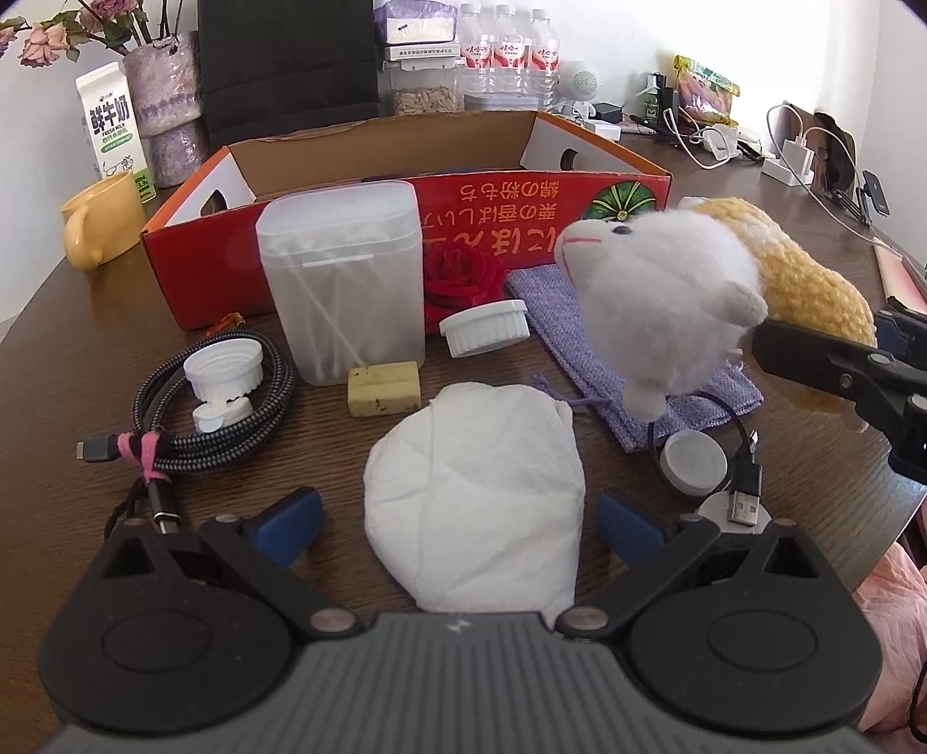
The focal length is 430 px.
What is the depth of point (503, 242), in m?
0.246
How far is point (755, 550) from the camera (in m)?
0.070
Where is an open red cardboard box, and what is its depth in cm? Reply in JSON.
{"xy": [214, 266], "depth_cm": 20.6}
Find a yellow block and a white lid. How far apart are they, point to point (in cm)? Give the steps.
Yellow block: at (384, 387), depth ≈ 18.2 cm
White lid: at (487, 325), depth ≈ 18.0 cm
Offset across the image ≈ 5.1 cm
Depth offset = 18.2 − 18.0 = 0.2 cm
Straight-line distance = √(offset across the image² + depth offset²) = √(5.1² + 0.2²) = 5.1 cm
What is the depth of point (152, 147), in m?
0.452
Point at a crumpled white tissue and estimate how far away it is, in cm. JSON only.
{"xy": [481, 499], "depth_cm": 13.8}
